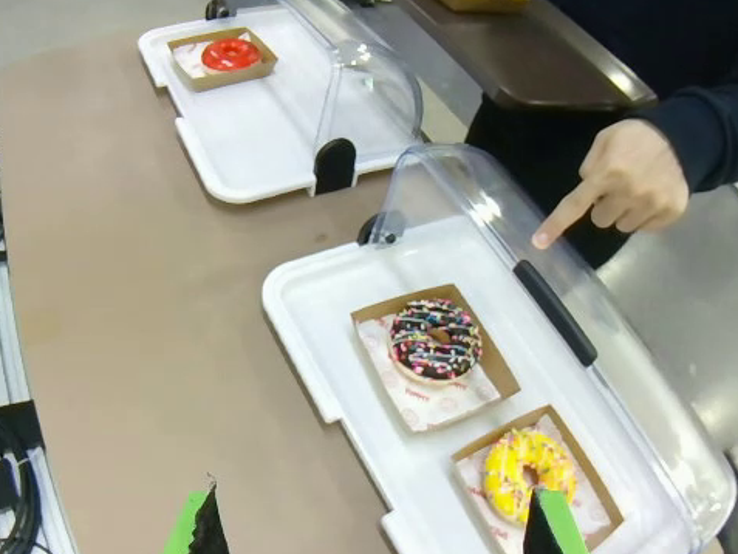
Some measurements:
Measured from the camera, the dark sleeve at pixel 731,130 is 41.6 cm away.
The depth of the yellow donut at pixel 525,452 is 50.2 cm.
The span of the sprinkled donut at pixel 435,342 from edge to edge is 9.2 cm.
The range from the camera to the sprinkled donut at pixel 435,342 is 54.9 cm.
